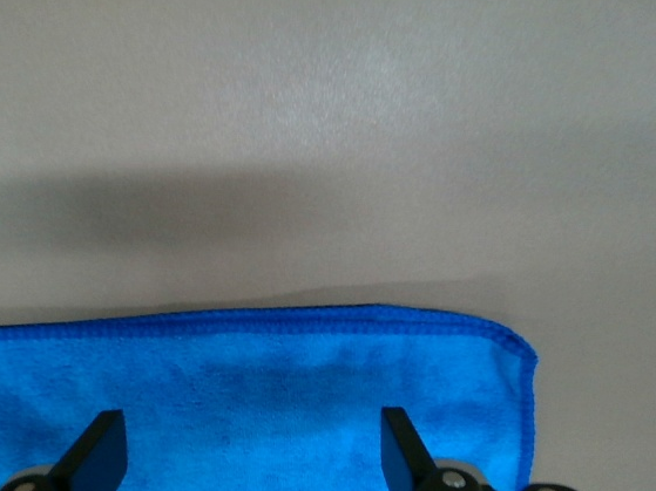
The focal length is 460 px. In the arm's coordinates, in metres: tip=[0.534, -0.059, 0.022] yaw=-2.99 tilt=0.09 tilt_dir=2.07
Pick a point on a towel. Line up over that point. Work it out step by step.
Towel: at (252, 404)
Spot straight below the gripper: (254, 387)
Offset right in the picture ~ 0.000 m
Offset up in the picture ~ -0.008 m
Picture right, in the arm's axes = (cos(yaw), sin(yaw)) = (cos(-2.99), sin(-2.99)) = (-0.989, -0.151)
Picture up, in the arm's axes = (-sin(yaw), cos(yaw)) = (0.151, -0.989)
Move = offset right * picture right + offset up * picture up = 0.000 * (-0.989, -0.151) + (-0.008) * (0.151, -0.989) = (-0.001, 0.008) m
New position = tip + move = (0.534, -0.059) + (-0.001, 0.008) = (0.533, -0.051) m
Length of the move = sqrt((-0.001)**2 + 0.008**2) = 0.008 m
Lined up before moving (within 0.02 m)? 0.008 < 0.02, so yes
